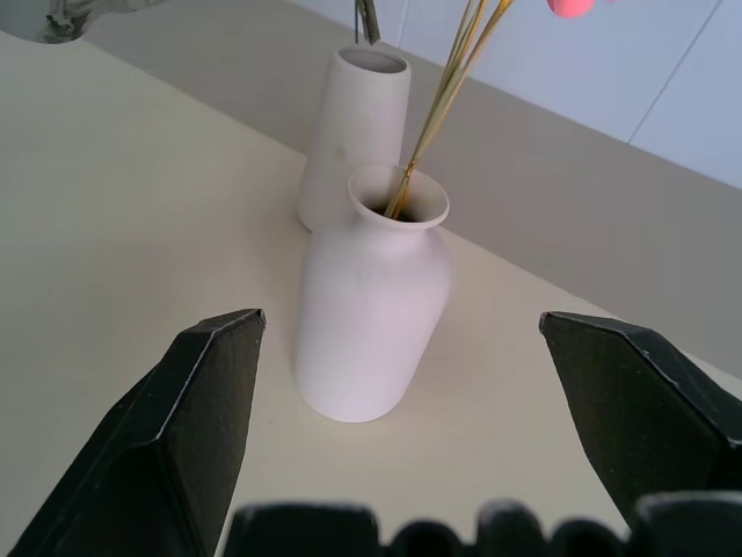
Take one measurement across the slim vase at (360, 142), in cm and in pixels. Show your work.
Real size ≈ 7.0 cm
Edges: (313, 132), (399, 152)
Apparent size = √((399 - 313)² + (152 - 132)²) = 88 px
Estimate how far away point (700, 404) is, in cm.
6.2
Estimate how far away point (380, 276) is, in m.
0.212
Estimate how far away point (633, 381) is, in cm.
7.1
